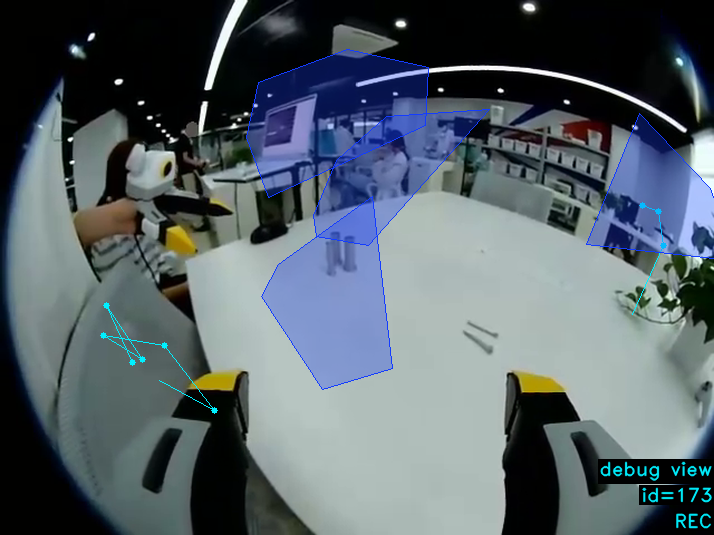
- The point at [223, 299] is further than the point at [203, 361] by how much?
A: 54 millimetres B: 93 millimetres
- B
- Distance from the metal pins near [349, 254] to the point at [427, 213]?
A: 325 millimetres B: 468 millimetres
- B
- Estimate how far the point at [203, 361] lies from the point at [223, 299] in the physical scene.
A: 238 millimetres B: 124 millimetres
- B
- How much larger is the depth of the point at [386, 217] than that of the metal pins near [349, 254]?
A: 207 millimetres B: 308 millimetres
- B
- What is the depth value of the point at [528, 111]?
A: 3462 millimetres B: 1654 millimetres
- A
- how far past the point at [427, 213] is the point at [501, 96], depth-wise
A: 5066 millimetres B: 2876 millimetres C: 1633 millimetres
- B
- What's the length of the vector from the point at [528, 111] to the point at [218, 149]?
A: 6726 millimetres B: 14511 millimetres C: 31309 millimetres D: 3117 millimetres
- A
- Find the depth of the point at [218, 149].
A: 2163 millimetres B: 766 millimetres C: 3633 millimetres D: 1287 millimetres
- C
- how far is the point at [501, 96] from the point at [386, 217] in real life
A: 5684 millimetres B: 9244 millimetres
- A
